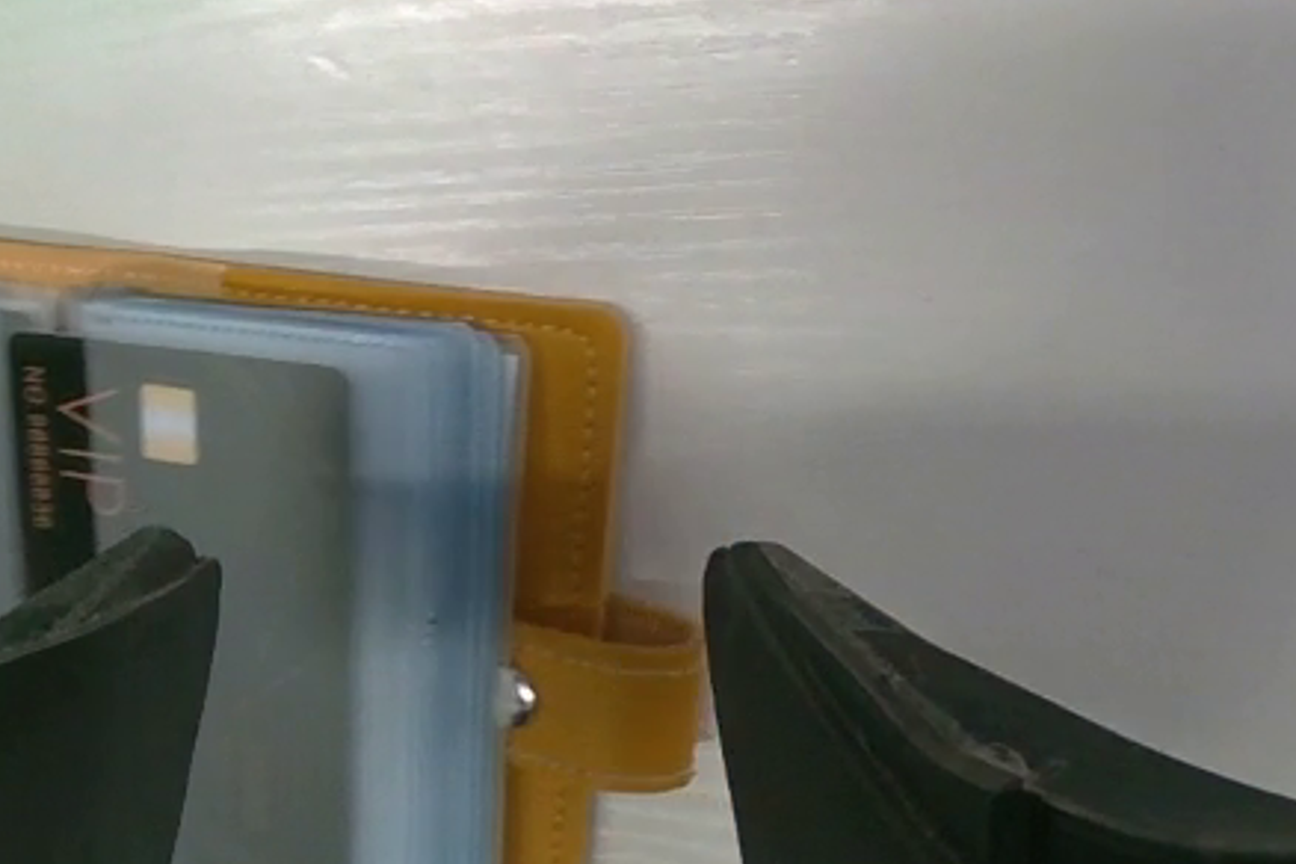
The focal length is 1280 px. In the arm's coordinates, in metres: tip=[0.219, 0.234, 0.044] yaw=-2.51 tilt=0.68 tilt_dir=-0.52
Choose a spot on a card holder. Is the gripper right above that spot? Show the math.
Card holder: at (602, 649)
Where the gripper would land: (518, 491)
Gap right in the picture ≈ 0.013 m
Gap up in the picture ≈ -0.022 m
Picture right, in the arm's axes = (cos(yaw), sin(yaw)) = (cos(-2.51), sin(-2.51)) = (-0.807, -0.590)
Picture up, in the arm's axes = (-sin(yaw), cos(yaw)) = (0.590, -0.807)
Move = gap right · picture right + gap up · picture up = 0.013 · (-0.807, -0.590) + (-0.022) · (0.590, -0.807) = (-0.023, 0.010) m
New position = tip + move = (0.219, 0.234) + (-0.023, 0.010) = (0.196, 0.244) m
Length of the move = √((-0.023)² + 0.010²) = 0.025 m
Lined up (within 0.02 m)? 0.025 ≥ 0.02, so no
